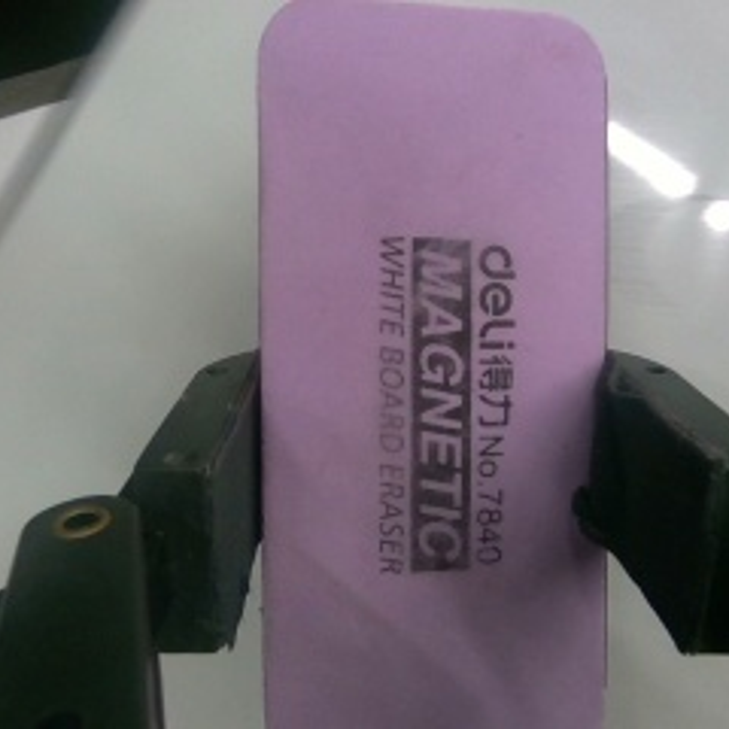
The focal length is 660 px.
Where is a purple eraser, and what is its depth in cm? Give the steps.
Location: (435, 107)
Edge pixels: (262, 364), (599, 364)
Size in the image = 599 - 262 = 337 px
Physical size ≈ 5.0 cm
Distance = focal length × physical size / size in the image = 660 × 5.0 / 337 = 9.8 cm
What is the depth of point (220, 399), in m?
0.09
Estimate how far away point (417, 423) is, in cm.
9.6
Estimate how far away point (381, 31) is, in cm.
9.3
